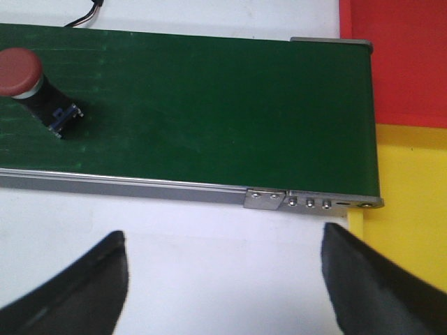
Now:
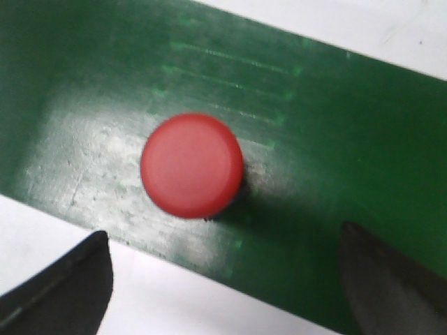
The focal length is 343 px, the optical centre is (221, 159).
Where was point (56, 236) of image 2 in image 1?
[28, 216]
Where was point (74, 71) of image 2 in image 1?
hidden
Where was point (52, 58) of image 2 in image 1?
hidden
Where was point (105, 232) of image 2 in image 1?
on the gripper
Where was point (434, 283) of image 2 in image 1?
on the gripper
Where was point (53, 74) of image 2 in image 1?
hidden
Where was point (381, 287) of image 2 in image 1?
on the gripper
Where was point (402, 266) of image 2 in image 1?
on the gripper
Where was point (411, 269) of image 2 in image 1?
on the gripper
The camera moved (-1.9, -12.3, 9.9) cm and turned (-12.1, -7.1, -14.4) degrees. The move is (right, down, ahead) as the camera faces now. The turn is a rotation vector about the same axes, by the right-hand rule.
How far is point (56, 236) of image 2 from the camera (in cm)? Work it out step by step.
Same point in image 1: (28, 216)
Lens distortion: small
With the camera's turn undone = (28, 216) rotated by (12.1, 7.1, 14.4) degrees = (81, 101)
Disparity in y = 101 − 236 = -135 px
Pixels from centre = 101 − 159 = -58 px
Depth = (focal length × move down − pixels from centre × move ahead) ÷ disparity = (343 × (-12.3) − (-58) × 9.9) ÷ (-135) = (-4218.9 − (-574.2)) ÷ (-135) = -3644.7 ÷ (-135) = 27.0 cm
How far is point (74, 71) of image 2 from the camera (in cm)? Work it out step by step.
Same point in image 1: hidden, so can't triangulate
Depth ≈ 21.1 cm
